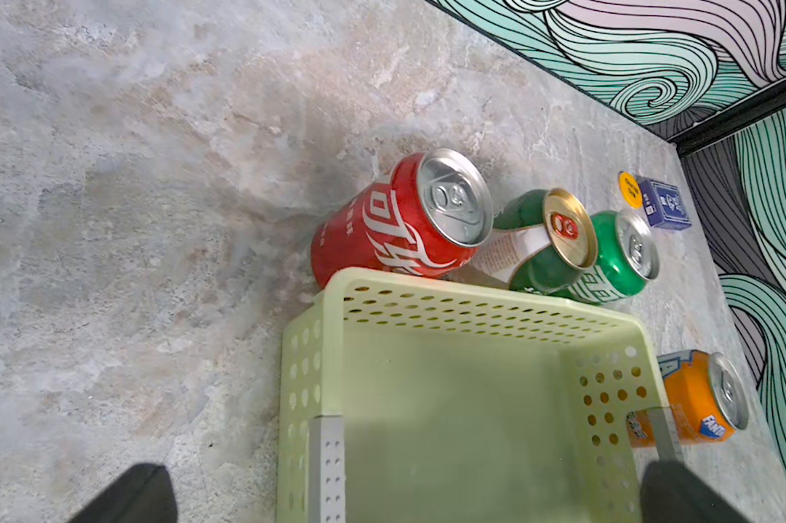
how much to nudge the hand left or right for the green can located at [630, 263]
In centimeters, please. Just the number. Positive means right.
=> +16.4
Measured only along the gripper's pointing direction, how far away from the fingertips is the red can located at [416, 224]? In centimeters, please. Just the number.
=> 15.8
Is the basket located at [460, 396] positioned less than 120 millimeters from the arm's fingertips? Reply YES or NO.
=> NO.
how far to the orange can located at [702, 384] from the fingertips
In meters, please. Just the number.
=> 0.357
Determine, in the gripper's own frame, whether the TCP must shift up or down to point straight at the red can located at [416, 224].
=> down
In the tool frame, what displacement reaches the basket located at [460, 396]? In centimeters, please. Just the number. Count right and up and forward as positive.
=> +4.0, -18.7, +19.9
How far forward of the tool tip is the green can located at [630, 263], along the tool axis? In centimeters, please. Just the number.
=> 23.9
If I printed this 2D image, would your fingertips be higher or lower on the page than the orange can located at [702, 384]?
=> Lower.
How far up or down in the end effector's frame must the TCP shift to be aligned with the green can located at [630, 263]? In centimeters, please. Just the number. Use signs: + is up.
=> -10.6
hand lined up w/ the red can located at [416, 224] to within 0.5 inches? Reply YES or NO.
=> NO.
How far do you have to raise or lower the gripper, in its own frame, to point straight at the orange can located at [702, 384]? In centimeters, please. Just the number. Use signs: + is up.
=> -18.6
